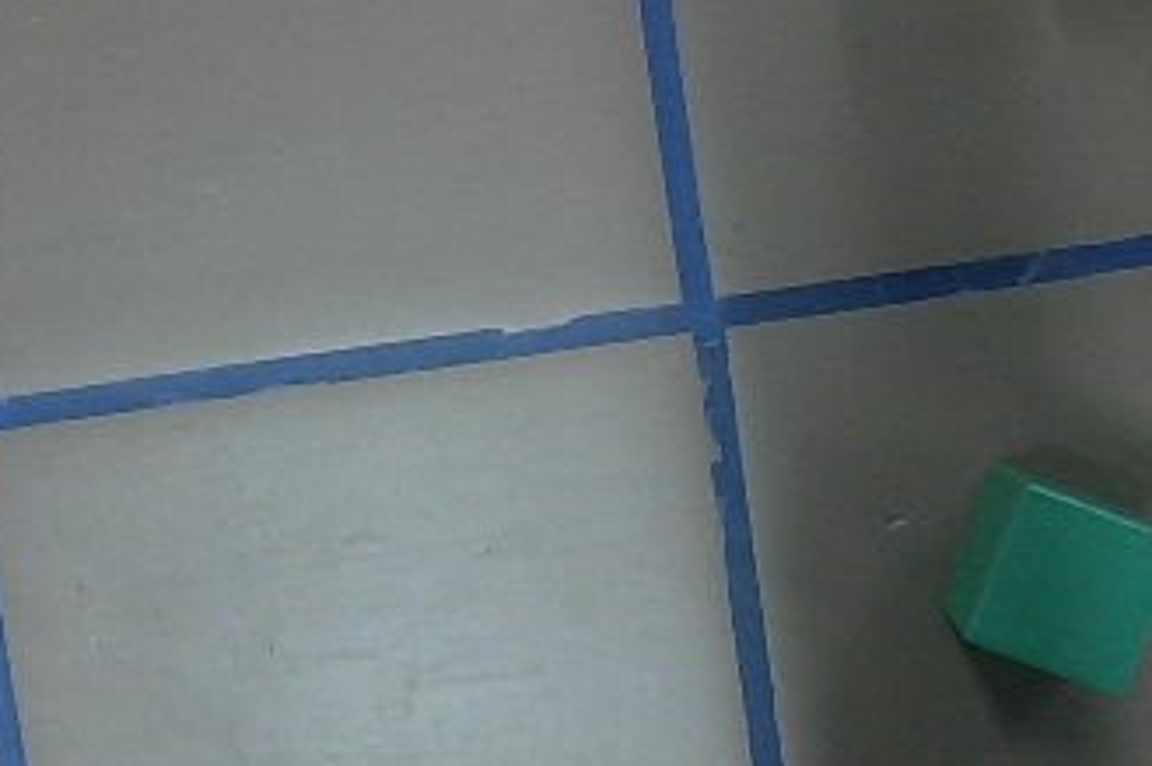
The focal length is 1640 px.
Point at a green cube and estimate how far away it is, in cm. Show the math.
Pixel: (1055, 592)
Endpoints: (1029, 662), (1090, 502)
Span in pixels = sqrt((1090 - 1029)^2 + (662 - 502)^2) = 171 px
Actual span ≈ 4.9 cm
Depth = focal length * actual span / span in pixels = 1640 * 4.9 / 171 = 47.0 cm
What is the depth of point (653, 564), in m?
0.52
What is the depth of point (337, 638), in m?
0.52
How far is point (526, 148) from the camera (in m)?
0.50
